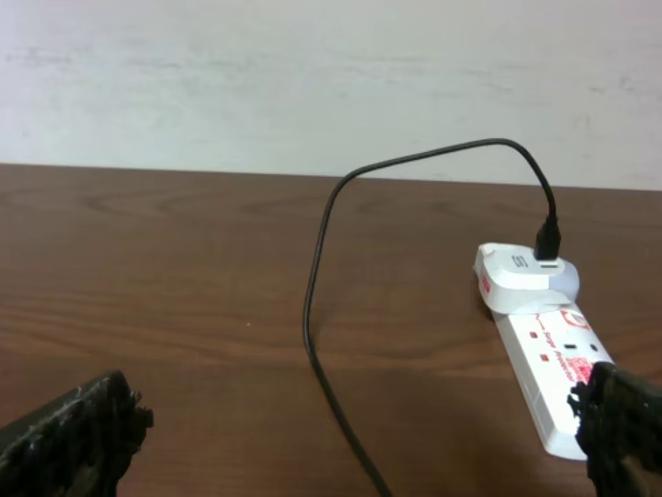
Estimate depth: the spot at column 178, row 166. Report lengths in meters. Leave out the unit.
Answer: 0.614
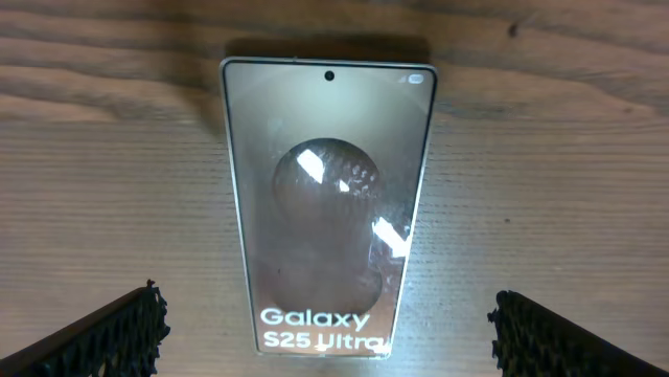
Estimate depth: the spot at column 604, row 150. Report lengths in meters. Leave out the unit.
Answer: 0.146
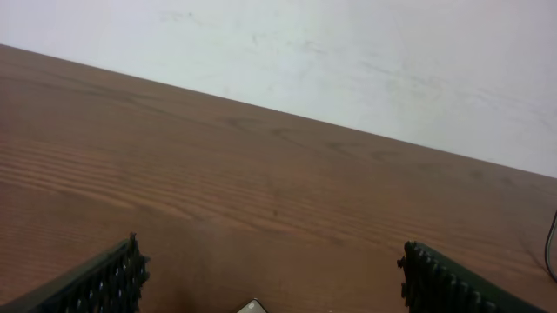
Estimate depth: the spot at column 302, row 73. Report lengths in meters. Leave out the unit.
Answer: 0.577
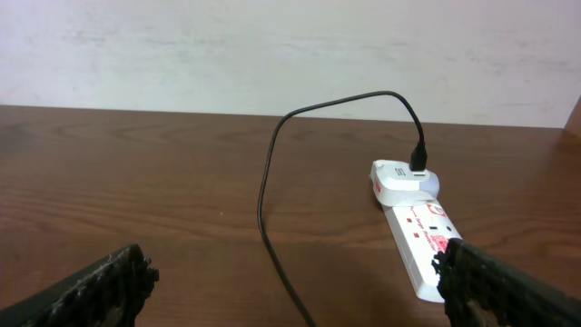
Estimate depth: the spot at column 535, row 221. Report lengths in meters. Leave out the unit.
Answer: 0.355
